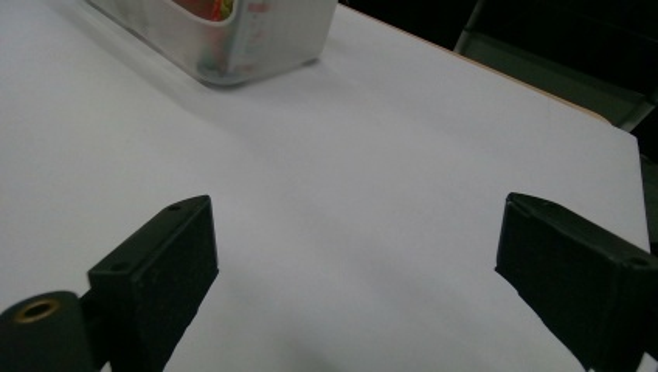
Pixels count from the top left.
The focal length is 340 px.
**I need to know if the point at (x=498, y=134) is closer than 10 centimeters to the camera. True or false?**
false

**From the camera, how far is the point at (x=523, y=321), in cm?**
15.8 centimeters

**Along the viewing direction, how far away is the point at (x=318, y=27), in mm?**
283 millimeters

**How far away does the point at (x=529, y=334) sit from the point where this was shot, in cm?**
15.4 centimeters

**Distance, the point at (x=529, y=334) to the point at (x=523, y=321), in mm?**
6 millimeters

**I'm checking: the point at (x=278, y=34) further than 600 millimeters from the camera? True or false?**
false

